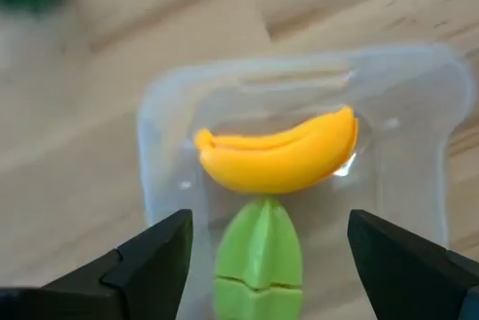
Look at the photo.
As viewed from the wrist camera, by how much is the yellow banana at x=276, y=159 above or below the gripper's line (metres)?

Up by 0.004 m.

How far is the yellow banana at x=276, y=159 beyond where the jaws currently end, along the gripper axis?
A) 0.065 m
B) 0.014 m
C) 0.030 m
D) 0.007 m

A

